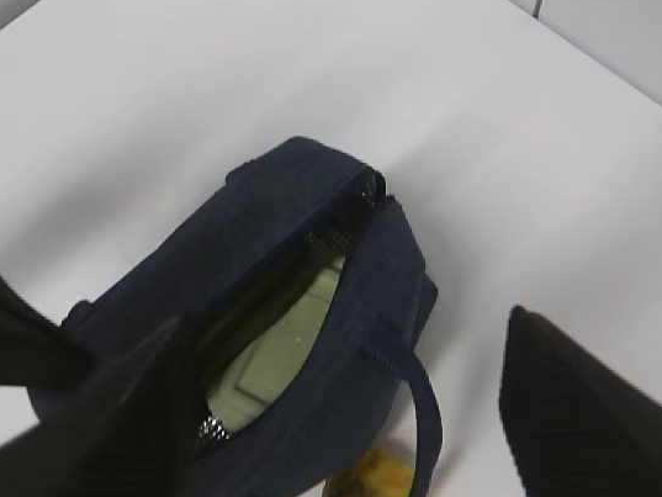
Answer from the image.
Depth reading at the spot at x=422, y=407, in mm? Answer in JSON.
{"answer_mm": 335}
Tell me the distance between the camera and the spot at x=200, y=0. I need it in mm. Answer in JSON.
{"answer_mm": 636}
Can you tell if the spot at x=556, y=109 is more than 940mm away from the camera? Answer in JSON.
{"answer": false}
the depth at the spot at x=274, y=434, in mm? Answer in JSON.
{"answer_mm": 310}
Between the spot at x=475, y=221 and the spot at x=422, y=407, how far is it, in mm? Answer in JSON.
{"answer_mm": 206}
